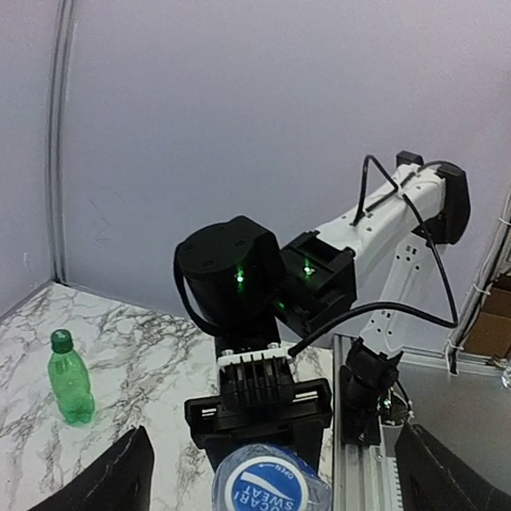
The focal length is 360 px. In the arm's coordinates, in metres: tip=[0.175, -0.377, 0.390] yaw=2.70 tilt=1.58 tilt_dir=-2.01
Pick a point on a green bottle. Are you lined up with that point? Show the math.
Green bottle: pixel (67, 372)
Spot straight below the gripper: below the picture
Gap right in the picture ~ -0.242 m
Gap up in the picture ~ 0.262 m
Picture right, in the arm's axes = (cos(yaw), sin(yaw)) = (cos(2.70), sin(2.70)) = (-0.904, 0.427)
Picture up, in the arm's axes = (-sin(yaw), cos(yaw)) = (-0.427, -0.904)
Move = gap right * picture right + gap up * picture up = -0.242 * (-0.904, 0.427) + 0.262 * (-0.427, -0.904) = (0.107, -0.340) m
New position = tip + move = (0.175, -0.377) + (0.107, -0.340) = (0.282, -0.717) m
Length of the move = sqrt(0.107**2 + (-0.340)**2) = 0.356 m
Lined up (within 0.02 m)? 0.356 >= 0.02, so no
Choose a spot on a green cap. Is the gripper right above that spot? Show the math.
Green cap: pixel (63, 343)
Spot straight below the gripper: below the picture
Gap right in the picture ~ -0.243 m
Gap up in the picture ~ 0.266 m
Picture right, in the arm's axes = (cos(yaw), sin(yaw)) = (cos(2.70), sin(2.70)) = (-0.904, 0.427)
Picture up, in the arm's axes = (-sin(yaw), cos(yaw)) = (-0.427, -0.904)
Move = gap right * picture right + gap up * picture up = -0.243 * (-0.904, 0.427) + 0.266 * (-0.427, -0.904) = (0.106, -0.344) m
New position = tip + move = (0.175, -0.377) + (0.106, -0.344) = (0.281, -0.721) m
Length of the move = sqrt(0.106**2 + (-0.344)**2) = 0.360 m
Lined up (within 0.02 m)? 0.360 >= 0.02, so no
